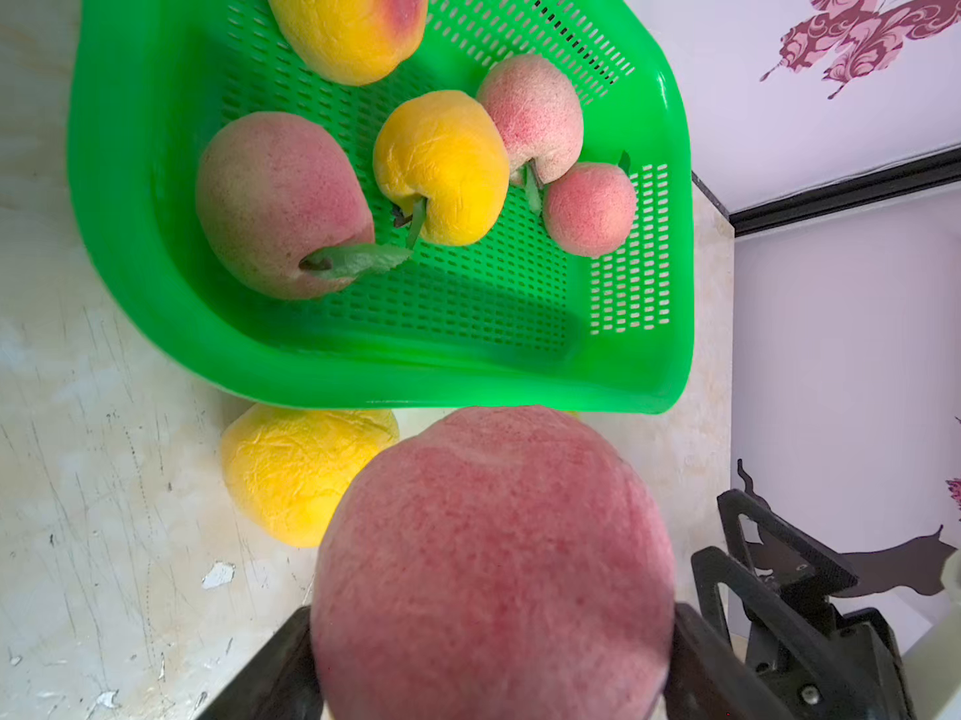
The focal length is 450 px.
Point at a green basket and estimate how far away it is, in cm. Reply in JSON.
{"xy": [502, 321], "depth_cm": 34.5}
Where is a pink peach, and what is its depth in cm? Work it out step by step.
Position in the image: (280, 203)
Endpoints: (207, 237), (356, 177)
Apparent size = sqrt((356 - 207)^2 + (237 - 177)^2) = 161 px
Physical size: about 6.4 cm
Depth = focal length * physical size / apparent size = 450 * 6.4 / 161 = 17.9 cm
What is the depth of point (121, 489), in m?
0.19
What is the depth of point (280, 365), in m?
0.15
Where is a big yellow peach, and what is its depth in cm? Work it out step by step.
Position in the image: (351, 40)
Endpoints: (289, 42), (421, 42)
Apparent size = 421 - 289 = 132 px
Physical size: about 6.5 cm
Depth = focal length * physical size / apparent size = 450 * 6.5 / 132 = 22.2 cm
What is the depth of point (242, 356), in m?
0.14
